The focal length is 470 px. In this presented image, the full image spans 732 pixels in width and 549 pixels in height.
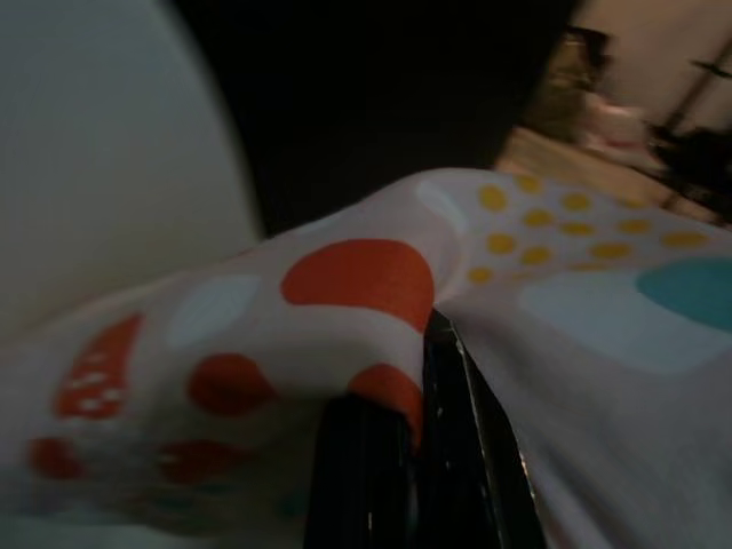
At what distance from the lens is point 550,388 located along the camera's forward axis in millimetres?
87

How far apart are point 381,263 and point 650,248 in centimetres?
8.6

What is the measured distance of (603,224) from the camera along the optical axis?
5.56 inches

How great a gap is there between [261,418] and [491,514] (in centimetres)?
4.1

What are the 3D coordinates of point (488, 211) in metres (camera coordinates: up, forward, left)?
(0.019, 0.145, -0.037)

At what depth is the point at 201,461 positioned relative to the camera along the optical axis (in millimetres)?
98

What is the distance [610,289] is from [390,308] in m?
0.064

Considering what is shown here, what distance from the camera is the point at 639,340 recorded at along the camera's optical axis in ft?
0.292

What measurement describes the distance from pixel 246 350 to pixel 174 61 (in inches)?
11.97

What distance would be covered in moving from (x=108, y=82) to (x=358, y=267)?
0.902ft

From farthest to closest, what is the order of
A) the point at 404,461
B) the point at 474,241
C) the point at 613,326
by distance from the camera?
1. the point at 474,241
2. the point at 613,326
3. the point at 404,461

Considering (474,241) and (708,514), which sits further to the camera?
(474,241)

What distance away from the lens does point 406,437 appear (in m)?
0.068

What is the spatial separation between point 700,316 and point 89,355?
0.139 m

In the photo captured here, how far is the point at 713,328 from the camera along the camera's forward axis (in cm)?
9.3

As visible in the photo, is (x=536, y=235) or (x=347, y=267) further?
(x=536, y=235)

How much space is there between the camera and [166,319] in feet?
0.339

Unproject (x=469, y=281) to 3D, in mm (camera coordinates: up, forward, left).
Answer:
(-3, 134, -29)

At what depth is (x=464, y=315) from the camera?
119 mm

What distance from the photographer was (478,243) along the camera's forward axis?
140mm

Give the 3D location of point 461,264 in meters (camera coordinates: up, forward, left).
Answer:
(0.002, 0.134, -0.026)

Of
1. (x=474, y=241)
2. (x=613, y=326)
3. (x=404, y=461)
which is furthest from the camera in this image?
(x=474, y=241)
